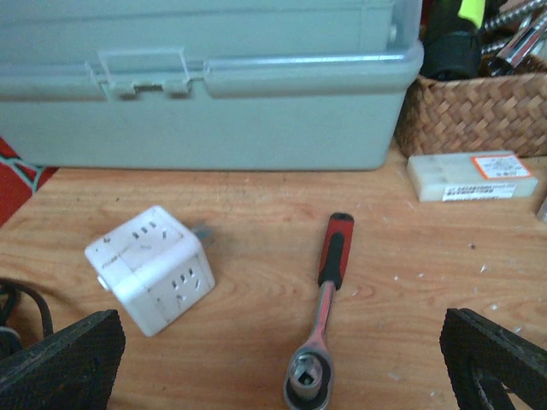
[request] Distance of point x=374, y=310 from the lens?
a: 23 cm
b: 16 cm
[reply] a: 23 cm
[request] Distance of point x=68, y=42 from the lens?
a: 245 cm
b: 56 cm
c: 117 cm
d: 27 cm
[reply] d: 27 cm
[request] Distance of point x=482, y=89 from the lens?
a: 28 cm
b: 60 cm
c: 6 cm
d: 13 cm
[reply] a: 28 cm
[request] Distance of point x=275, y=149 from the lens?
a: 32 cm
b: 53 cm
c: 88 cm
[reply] a: 32 cm
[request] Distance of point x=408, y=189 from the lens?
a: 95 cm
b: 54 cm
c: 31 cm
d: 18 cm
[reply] c: 31 cm
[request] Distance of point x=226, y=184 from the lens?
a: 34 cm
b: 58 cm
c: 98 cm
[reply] a: 34 cm
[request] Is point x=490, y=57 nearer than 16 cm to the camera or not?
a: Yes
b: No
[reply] b: No
